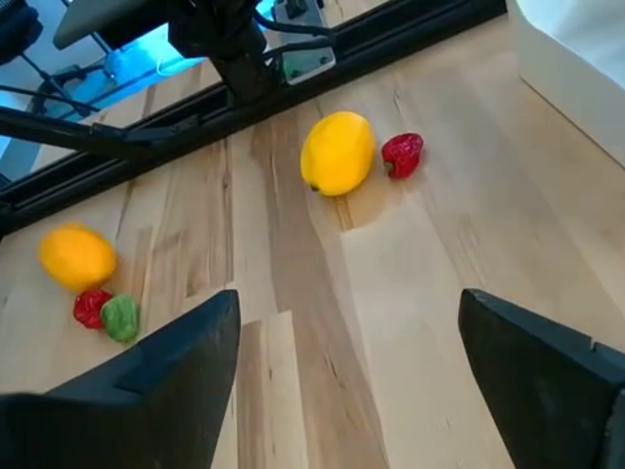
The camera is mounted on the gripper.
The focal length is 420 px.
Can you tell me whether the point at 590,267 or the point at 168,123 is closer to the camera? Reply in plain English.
The point at 590,267, I think.
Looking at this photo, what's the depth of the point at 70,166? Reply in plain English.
Looks like 499 millimeters.
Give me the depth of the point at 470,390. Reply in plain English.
It's about 216 millimeters away.
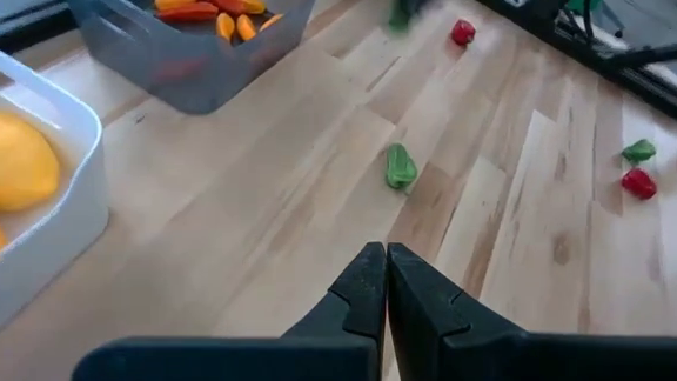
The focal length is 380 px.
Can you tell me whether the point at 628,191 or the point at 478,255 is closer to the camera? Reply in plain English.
The point at 478,255, I think.
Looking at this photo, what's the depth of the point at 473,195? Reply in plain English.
Looks like 358 millimeters.
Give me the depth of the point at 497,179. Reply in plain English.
It's about 381 millimeters away.
